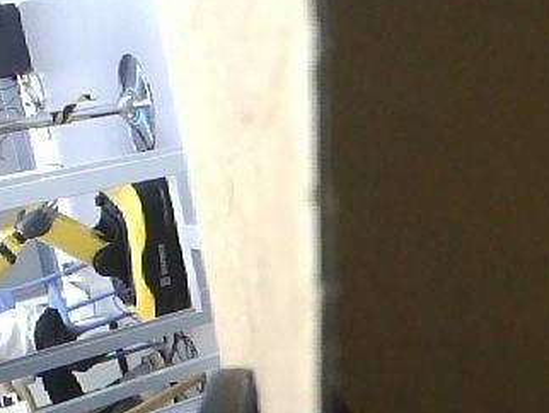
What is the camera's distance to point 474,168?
8.8 cm

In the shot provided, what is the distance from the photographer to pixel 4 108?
3.57 metres

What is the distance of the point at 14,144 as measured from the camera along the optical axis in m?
3.42

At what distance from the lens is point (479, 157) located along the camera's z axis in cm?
8.8

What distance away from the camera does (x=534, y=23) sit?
85 millimetres
